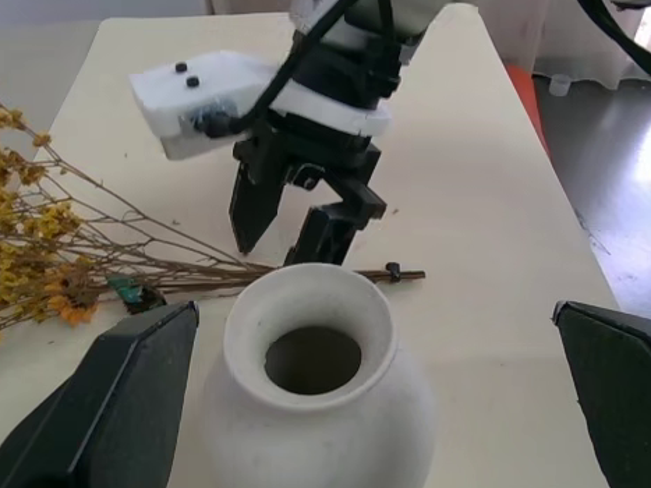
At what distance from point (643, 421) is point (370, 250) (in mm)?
280

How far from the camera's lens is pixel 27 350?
0.312 meters

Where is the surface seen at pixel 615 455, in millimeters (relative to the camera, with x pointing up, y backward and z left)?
(-33, -83, -45)

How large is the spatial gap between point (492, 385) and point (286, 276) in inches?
6.77

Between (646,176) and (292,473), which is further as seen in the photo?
(646,176)

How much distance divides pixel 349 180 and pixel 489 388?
0.130 meters

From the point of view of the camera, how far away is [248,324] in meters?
0.154

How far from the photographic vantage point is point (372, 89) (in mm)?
255

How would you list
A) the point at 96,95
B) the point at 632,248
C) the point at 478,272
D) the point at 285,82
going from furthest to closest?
the point at 632,248, the point at 96,95, the point at 478,272, the point at 285,82

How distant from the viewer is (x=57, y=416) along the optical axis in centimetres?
6.4

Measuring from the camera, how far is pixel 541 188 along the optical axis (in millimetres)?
393

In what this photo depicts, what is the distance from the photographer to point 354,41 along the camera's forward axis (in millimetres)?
248

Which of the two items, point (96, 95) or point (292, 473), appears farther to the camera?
point (96, 95)

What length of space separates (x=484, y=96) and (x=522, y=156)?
0.285ft

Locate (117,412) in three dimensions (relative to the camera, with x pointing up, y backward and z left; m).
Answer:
(-0.021, -0.066, 0.025)

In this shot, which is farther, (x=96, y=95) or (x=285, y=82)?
(x=96, y=95)

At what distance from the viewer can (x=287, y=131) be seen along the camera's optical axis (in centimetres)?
25.2

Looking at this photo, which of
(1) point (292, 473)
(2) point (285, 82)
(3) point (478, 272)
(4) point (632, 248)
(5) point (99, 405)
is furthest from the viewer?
(4) point (632, 248)

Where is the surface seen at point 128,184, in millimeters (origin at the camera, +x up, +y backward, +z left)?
(43, -404, 144)

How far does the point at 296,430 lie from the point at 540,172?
0.326 metres

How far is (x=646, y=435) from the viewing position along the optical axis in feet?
0.246

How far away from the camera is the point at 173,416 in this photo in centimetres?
8.6

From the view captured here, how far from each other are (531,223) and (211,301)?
0.706 ft
